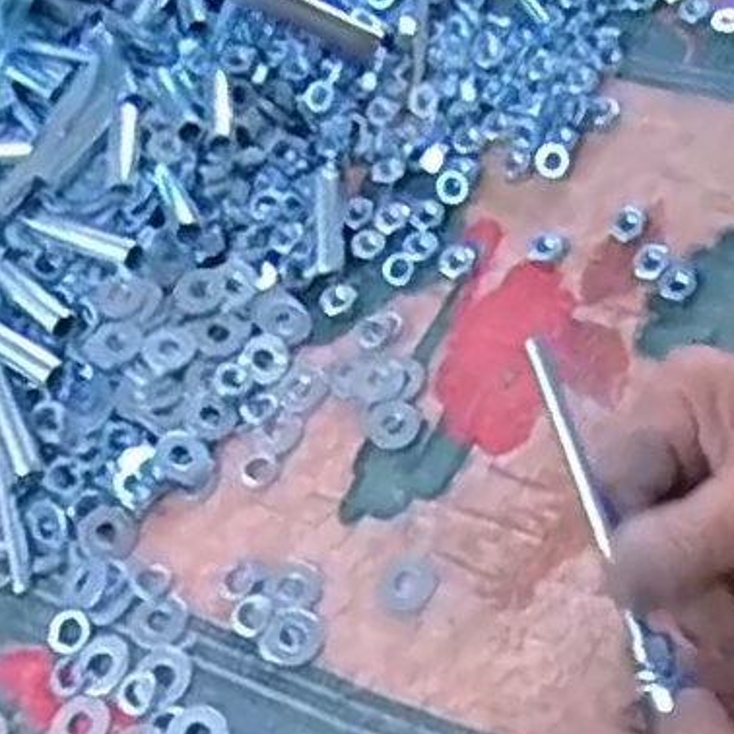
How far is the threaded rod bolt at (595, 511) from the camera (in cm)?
33.0
